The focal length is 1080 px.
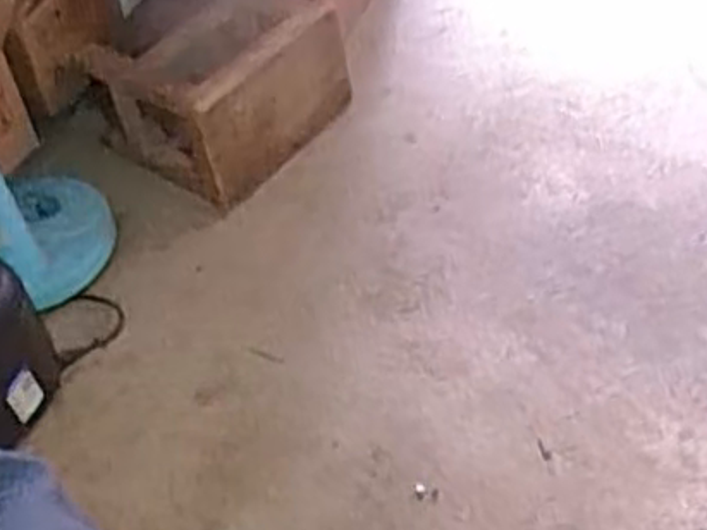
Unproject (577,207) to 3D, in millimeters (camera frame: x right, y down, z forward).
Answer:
(305, -79, 1472)

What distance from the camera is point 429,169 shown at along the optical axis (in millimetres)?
1518

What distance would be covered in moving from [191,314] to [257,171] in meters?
0.251

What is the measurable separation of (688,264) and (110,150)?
2.575 feet

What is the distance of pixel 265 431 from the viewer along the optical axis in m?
1.245

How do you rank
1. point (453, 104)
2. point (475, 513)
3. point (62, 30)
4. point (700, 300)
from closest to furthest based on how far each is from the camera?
1. point (475, 513)
2. point (700, 300)
3. point (62, 30)
4. point (453, 104)

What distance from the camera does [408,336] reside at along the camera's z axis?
1328 millimetres

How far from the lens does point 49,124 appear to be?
148.9cm

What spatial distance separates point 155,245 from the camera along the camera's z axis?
1.426 metres

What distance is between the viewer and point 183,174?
4.908 ft

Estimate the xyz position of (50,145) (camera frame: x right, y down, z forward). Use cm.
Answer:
(-42.4, -16.7, 151.4)

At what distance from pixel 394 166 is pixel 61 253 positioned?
1.537 feet

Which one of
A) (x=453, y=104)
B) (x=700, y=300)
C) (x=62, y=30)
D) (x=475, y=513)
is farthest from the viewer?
(x=453, y=104)

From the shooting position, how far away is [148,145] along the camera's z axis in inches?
57.98

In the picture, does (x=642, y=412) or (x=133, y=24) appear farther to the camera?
(x=133, y=24)

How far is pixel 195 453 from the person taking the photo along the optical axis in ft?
4.043

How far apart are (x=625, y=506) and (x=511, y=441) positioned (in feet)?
0.477

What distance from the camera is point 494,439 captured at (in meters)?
1.217

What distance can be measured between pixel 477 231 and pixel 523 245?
0.065m

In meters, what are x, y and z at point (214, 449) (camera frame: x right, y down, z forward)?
(-0.157, 0.208, 1.230)

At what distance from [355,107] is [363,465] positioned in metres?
0.589

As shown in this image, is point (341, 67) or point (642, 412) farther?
point (341, 67)
